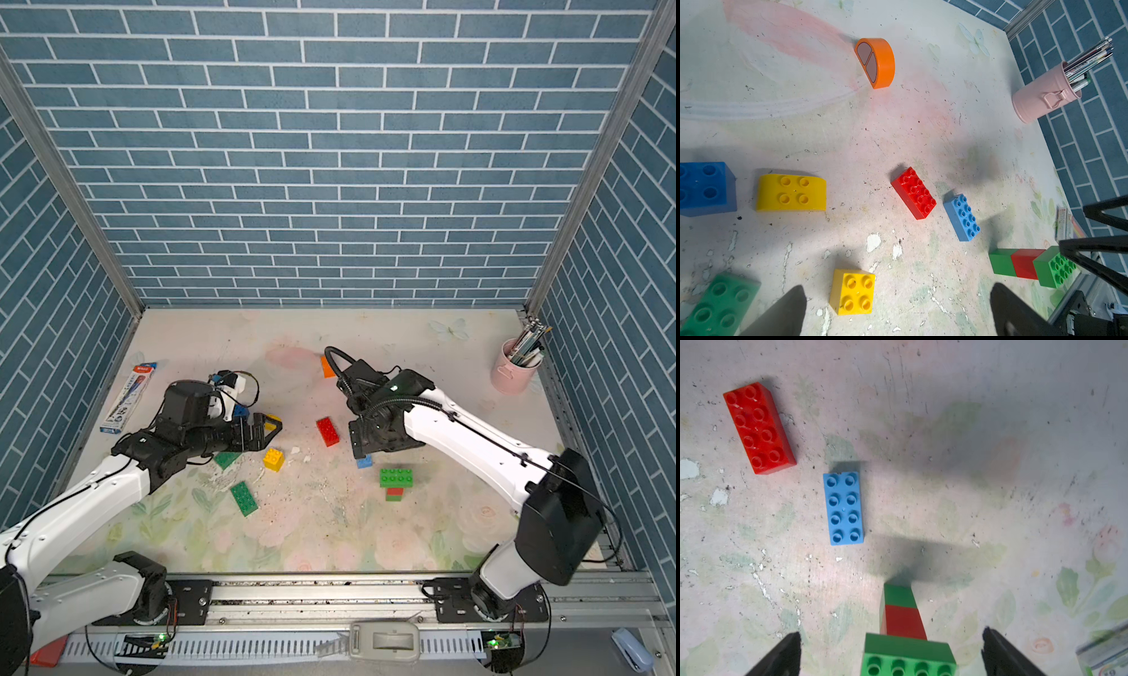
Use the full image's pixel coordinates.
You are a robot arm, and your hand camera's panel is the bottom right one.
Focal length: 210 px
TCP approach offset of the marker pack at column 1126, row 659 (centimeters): 9.4
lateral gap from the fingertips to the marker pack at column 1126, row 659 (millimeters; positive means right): 292
